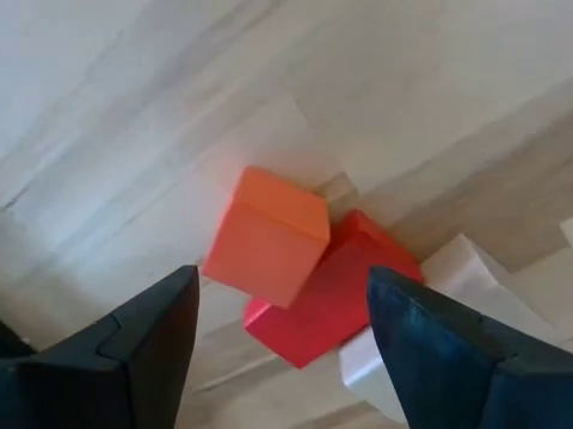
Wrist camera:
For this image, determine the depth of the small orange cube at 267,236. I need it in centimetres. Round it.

approximately 12 cm

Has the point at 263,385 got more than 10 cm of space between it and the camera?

yep

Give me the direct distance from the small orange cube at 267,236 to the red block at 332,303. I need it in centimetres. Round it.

approximately 4 cm

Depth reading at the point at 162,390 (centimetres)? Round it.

approximately 7 cm

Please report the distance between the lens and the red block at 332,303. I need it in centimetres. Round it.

approximately 14 cm

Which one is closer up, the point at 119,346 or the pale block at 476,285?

the point at 119,346

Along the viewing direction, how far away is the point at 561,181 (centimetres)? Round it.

approximately 13 cm

